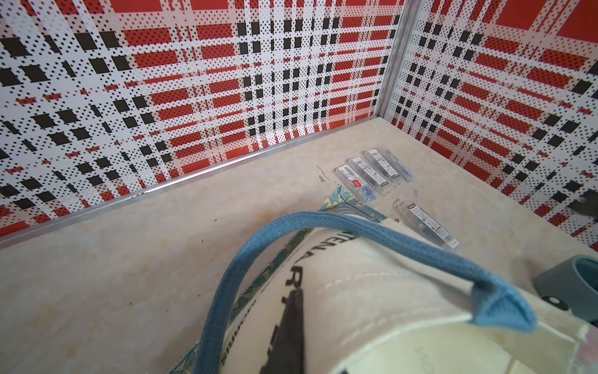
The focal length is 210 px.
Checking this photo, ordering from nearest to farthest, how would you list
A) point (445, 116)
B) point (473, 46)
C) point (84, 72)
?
point (84, 72), point (473, 46), point (445, 116)

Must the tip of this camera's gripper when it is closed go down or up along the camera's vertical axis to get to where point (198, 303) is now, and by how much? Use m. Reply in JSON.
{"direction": "down", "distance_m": 0.127}

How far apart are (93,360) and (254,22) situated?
600 mm

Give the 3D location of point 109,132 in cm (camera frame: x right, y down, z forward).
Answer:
(-39.1, -9.9, 42.6)

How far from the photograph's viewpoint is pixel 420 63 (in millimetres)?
667

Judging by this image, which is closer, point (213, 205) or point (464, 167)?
point (213, 205)

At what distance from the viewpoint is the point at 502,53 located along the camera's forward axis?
50.5 centimetres

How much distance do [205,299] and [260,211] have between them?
0.608ft

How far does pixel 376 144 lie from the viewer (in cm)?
66.6

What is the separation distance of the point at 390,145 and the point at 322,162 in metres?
0.24

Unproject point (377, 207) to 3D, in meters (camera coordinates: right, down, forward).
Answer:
(0.175, 0.048, 0.486)

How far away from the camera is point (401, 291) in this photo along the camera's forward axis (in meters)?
0.08

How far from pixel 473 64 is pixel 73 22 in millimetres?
842

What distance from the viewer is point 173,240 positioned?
41.2 cm

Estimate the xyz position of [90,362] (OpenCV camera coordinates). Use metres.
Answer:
(-0.285, 0.224, 0.283)

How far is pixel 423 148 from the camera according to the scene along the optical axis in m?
0.66

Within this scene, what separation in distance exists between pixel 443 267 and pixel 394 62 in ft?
2.64

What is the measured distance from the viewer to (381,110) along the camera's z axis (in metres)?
0.83

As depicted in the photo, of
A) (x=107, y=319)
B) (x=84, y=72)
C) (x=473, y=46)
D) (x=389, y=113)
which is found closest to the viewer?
(x=107, y=319)

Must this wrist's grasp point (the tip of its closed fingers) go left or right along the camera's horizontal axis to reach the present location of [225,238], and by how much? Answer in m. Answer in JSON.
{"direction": "left", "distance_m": 0.151}

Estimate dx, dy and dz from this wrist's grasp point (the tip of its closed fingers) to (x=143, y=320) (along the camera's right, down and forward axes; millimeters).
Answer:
(-240, 142, 222)

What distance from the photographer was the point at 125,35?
357 mm

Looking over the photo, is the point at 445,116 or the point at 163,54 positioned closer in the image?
the point at 163,54

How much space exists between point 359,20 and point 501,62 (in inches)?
14.34

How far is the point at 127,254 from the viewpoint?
1.274 feet

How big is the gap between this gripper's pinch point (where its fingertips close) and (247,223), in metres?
0.37

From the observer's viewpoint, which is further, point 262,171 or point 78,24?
point 262,171
